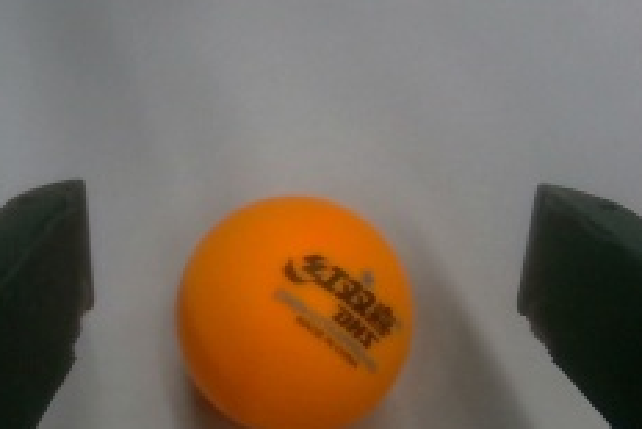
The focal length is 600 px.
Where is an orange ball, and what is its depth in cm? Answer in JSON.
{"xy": [294, 294], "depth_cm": 8.2}
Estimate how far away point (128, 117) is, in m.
0.157
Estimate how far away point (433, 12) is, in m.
0.166
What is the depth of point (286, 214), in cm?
9.3
